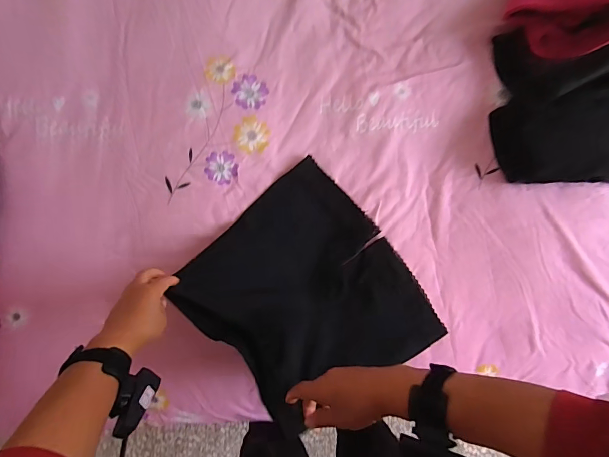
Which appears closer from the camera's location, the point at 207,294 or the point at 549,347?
the point at 207,294

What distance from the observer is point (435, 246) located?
0.721 meters

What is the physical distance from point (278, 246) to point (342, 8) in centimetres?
49.3

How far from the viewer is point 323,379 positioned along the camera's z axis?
0.448 m

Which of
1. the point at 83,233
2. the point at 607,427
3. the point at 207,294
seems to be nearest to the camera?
the point at 607,427

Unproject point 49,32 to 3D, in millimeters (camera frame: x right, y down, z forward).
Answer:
(-485, -371, 711)

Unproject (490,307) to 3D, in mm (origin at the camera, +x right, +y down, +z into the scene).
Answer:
(349, 149, 705)

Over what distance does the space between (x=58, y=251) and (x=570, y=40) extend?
0.995 m

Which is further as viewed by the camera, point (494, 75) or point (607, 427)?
point (494, 75)

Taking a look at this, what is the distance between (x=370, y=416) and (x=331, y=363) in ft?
0.780

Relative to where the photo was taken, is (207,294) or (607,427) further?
(207,294)

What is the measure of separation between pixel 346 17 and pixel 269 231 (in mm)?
458

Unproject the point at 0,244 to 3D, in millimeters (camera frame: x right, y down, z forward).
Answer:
(-550, 29, 678)

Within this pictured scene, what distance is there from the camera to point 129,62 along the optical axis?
2.365 feet

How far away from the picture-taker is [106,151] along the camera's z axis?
699 mm

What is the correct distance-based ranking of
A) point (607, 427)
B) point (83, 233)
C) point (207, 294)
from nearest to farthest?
point (607, 427)
point (207, 294)
point (83, 233)

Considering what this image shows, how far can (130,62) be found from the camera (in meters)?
0.721

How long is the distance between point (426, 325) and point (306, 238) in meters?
0.271

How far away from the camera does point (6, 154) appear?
2.271 feet

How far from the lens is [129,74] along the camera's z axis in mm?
718

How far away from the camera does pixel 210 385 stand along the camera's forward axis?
698mm

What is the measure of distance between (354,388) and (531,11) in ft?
2.368

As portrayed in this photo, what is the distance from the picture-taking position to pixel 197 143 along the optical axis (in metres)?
0.694
